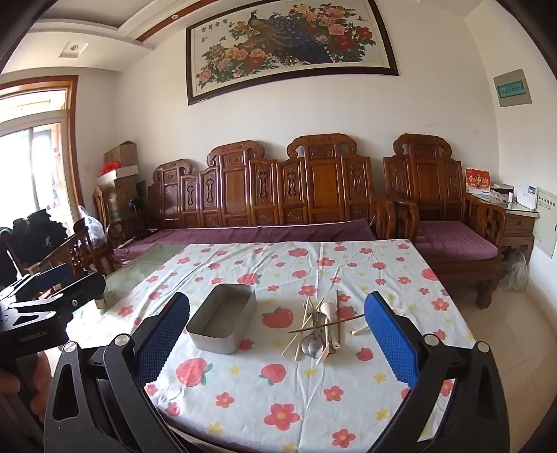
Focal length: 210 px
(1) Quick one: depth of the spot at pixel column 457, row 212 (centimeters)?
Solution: 118.1 cm
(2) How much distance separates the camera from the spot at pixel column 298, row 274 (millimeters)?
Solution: 693 mm
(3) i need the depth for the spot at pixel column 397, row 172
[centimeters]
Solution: 131.6 cm
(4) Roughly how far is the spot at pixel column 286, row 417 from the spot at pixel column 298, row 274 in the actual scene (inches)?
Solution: 18.6 in
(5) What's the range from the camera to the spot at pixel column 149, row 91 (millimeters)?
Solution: 1605 mm
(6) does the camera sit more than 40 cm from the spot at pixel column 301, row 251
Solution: yes
